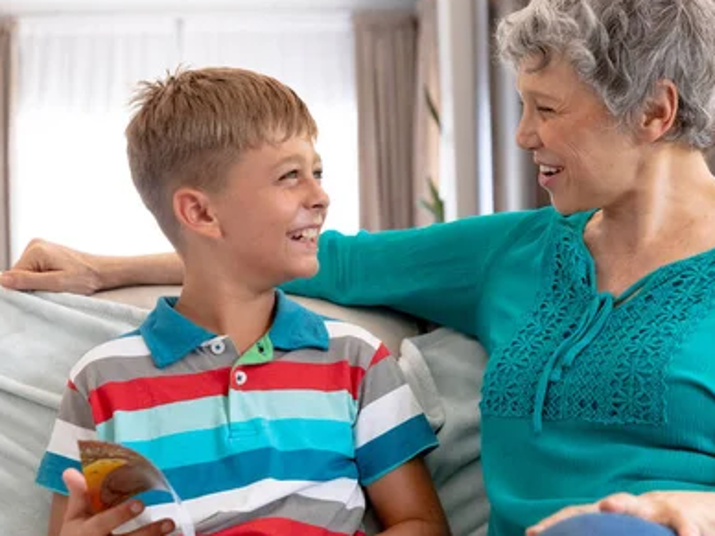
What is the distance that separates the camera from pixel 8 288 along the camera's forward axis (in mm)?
1722

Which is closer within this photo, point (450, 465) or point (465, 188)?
point (450, 465)

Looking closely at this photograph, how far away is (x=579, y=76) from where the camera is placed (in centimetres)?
149

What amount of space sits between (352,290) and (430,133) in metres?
7.42

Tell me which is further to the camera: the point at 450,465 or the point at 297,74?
the point at 297,74

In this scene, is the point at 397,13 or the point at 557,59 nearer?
the point at 557,59

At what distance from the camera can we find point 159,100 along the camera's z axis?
63.0 inches

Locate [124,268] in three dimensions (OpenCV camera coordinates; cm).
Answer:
(-30, 0, 177)

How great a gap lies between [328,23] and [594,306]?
26.6 feet

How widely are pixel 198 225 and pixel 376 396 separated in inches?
11.2

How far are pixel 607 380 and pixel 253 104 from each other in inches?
20.0

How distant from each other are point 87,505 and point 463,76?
2620 mm

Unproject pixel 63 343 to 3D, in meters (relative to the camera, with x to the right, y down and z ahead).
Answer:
(-0.36, 0.09, 1.69)

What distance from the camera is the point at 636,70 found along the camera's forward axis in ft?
4.80

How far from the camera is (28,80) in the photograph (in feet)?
31.1

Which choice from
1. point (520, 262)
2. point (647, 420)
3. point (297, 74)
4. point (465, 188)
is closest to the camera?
point (647, 420)

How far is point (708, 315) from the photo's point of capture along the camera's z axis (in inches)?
53.9

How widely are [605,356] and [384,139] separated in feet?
26.3

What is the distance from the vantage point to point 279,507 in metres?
1.46

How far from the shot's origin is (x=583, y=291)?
4.91ft

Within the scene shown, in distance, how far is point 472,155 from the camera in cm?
378

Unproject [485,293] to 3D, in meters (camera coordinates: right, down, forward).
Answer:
(0.15, 0.03, 1.64)

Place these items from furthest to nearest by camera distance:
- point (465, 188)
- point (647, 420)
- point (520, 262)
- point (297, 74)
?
point (297, 74), point (465, 188), point (520, 262), point (647, 420)
